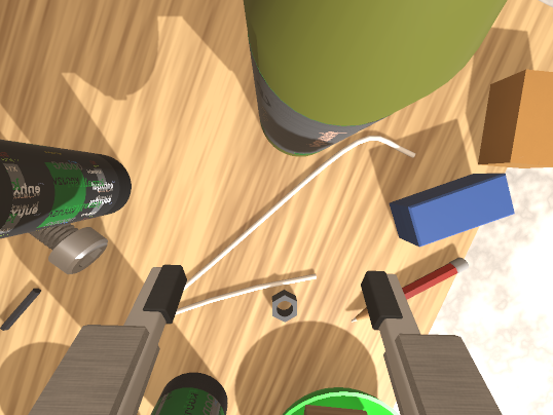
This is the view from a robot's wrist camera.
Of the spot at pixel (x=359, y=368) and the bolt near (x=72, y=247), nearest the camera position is the bolt near (x=72, y=247).
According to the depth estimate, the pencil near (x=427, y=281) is 193 millimetres from the camera.
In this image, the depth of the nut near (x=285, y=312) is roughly 196 millimetres.
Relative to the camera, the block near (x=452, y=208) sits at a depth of 165 millimetres.
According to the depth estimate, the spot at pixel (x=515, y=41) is 182 millimetres from the camera.
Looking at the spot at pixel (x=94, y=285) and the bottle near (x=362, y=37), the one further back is the spot at pixel (x=94, y=285).
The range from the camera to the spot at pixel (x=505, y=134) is 171 millimetres.
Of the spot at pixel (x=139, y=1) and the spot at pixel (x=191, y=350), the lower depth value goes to the spot at pixel (x=139, y=1).
